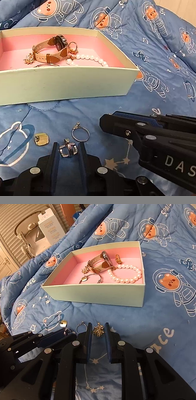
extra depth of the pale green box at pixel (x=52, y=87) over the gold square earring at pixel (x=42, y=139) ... 2.3 centimeters
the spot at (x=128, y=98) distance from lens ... 19.8 centimeters
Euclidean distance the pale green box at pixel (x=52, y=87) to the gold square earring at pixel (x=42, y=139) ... 5.7 centimeters
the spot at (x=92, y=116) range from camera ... 15.6 centimeters
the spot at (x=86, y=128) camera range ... 14.2 centimeters
